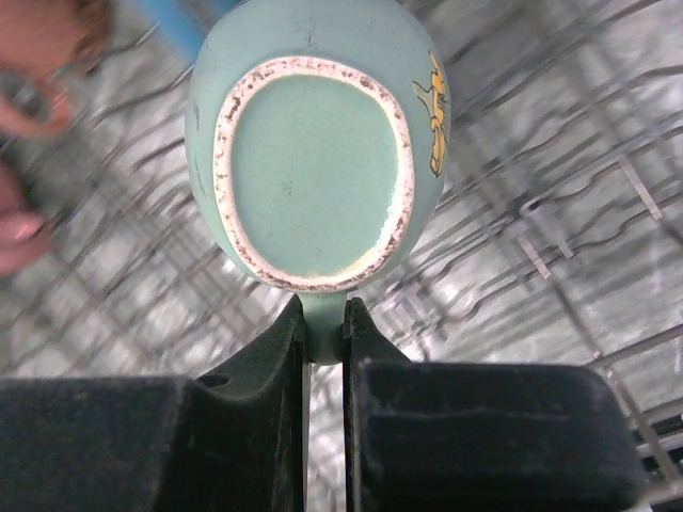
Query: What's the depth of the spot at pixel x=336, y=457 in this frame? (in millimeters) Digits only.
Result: 318
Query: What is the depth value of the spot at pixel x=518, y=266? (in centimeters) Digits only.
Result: 23.6
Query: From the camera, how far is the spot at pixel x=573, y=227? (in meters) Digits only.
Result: 0.223
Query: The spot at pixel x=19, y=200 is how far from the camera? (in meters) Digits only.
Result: 0.273
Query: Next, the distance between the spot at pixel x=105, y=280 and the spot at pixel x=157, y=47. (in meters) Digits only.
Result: 0.167
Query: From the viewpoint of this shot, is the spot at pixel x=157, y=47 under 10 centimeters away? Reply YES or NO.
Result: NO
